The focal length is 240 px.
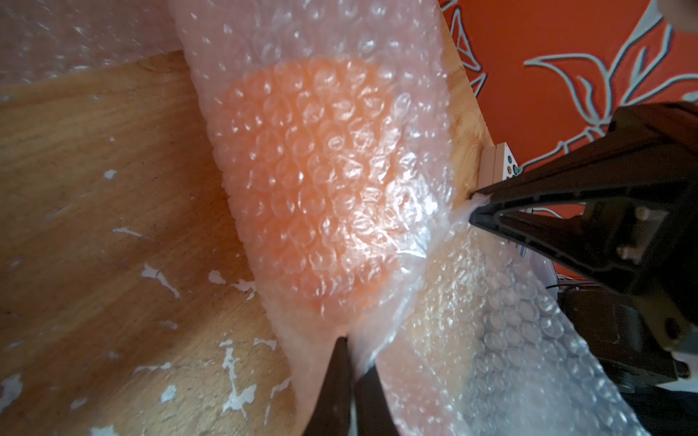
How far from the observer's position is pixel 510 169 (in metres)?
0.37

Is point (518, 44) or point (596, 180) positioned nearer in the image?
point (596, 180)

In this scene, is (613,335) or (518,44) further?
(518,44)

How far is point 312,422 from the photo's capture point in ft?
0.20

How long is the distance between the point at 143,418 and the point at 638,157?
0.24 m

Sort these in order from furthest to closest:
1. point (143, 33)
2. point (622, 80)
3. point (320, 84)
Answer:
point (622, 80)
point (143, 33)
point (320, 84)

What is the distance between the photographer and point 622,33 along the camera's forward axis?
0.35 meters

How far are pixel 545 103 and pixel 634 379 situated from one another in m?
0.41

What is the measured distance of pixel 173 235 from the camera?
0.12m

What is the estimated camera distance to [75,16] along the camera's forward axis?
0.11 meters

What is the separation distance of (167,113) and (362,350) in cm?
14.5

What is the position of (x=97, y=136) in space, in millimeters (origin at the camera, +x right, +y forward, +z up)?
(-116, 111, 32)

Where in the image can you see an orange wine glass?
[313,189]

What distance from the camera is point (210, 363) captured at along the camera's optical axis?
4.93 inches

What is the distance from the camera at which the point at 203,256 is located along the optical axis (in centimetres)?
13.0

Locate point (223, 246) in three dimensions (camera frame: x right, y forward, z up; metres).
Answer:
(-0.072, 0.138, -0.018)

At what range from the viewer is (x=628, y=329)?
0.26 m

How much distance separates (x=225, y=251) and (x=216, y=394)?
2.68 inches
